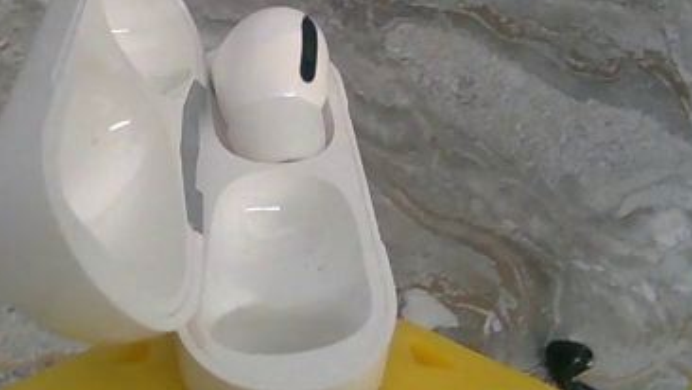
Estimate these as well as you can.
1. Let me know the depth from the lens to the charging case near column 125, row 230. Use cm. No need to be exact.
I'd say 7 cm.
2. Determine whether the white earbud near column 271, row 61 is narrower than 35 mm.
Yes.
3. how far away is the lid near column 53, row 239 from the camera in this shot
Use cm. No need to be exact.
Approximately 6 cm.
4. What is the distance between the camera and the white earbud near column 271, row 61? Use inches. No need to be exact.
It's about 4 in away.
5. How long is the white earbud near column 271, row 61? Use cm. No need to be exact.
Roughly 2 cm at its longest.
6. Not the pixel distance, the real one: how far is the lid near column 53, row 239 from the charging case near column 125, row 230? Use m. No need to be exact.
Best guess: 0.01 m.
